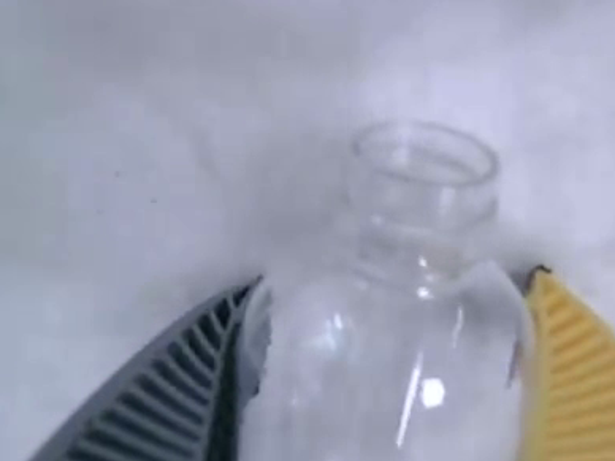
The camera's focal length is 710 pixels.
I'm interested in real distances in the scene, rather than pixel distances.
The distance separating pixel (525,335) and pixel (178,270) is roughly 6 cm.
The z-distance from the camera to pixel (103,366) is 14 cm.
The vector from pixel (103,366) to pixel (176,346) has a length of 3 cm.
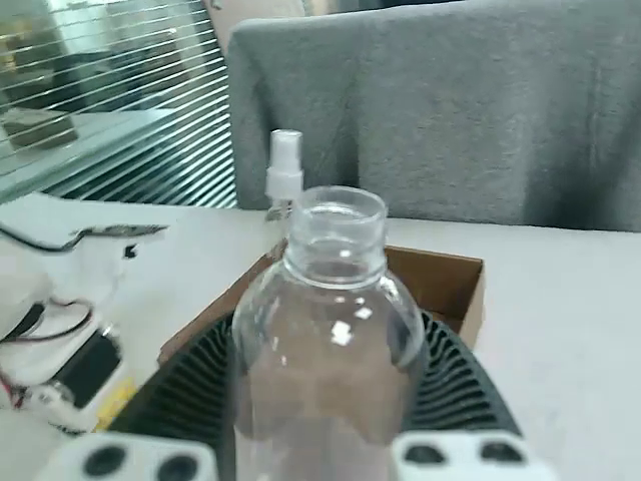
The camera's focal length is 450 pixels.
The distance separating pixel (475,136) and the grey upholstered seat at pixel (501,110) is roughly 3 cm.
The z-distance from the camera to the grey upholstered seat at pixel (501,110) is 41 cm.
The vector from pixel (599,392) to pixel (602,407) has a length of 1 cm.
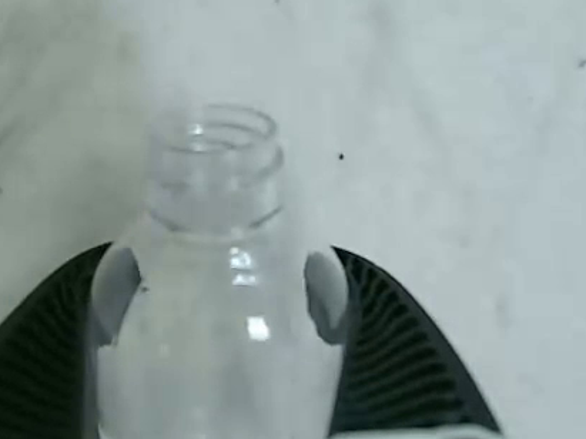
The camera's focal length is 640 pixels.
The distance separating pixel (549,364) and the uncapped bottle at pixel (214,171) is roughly 9 cm.
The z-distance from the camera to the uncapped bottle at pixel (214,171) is 13 cm.
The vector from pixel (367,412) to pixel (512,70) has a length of 8 cm.
